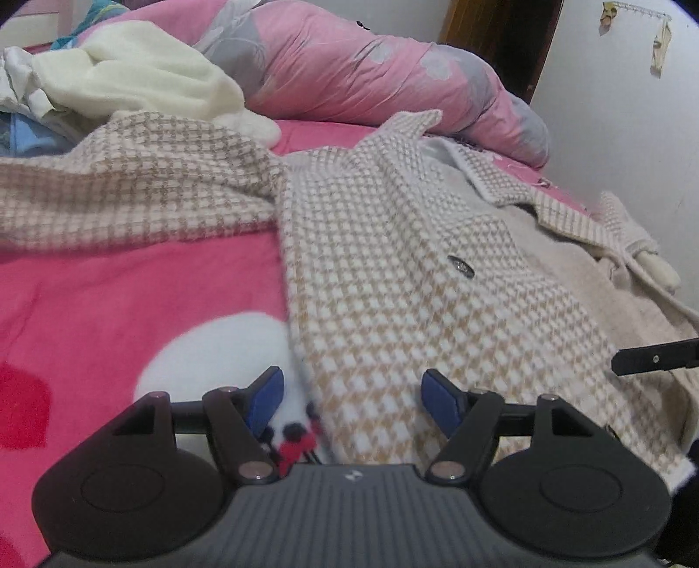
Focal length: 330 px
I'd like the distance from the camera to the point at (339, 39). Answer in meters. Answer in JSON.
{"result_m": 0.510}

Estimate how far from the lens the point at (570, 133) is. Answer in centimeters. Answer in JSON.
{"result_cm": 145.3}

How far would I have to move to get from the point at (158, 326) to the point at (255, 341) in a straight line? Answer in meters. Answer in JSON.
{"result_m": 0.061}

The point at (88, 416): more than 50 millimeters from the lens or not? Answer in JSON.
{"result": true}

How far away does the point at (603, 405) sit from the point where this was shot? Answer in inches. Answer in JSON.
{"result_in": 7.1}

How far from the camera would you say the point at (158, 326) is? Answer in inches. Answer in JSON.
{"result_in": 6.5}

